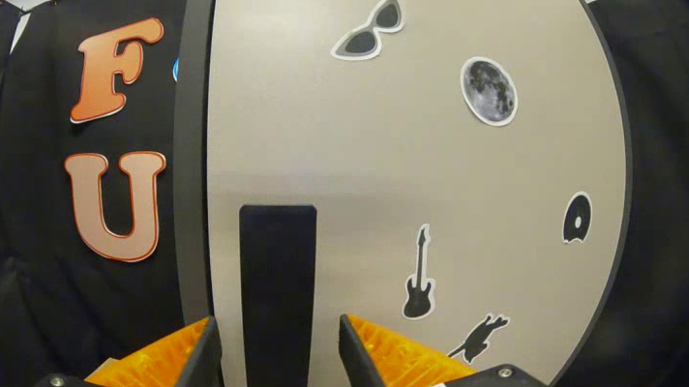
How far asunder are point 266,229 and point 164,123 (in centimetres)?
63.1

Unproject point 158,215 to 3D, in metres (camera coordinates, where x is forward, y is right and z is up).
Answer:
(0.615, -0.409, -0.058)

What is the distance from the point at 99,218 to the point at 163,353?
712 mm

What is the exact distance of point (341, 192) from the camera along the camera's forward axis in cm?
14.9

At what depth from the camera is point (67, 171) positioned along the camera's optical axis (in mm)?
565

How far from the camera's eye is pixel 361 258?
0.153 meters

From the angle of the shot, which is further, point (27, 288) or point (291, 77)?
point (27, 288)

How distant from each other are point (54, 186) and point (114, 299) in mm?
379

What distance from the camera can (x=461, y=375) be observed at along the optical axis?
8.2cm

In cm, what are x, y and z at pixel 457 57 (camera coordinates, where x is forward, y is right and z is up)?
(16.8, 7.3, 9.2)

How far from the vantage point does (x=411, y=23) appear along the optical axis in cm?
16.1

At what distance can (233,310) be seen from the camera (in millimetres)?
140

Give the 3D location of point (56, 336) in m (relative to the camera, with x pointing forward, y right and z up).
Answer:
(0.553, -0.816, -0.514)

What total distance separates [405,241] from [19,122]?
40.62 inches

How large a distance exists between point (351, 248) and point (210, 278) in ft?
0.231

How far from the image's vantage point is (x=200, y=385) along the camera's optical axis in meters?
0.088

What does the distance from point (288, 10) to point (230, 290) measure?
17.2 cm

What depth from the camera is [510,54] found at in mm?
177

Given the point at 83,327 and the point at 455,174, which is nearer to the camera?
the point at 455,174

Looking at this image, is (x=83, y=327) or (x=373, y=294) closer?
(x=373, y=294)

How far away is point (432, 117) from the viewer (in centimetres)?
16.6
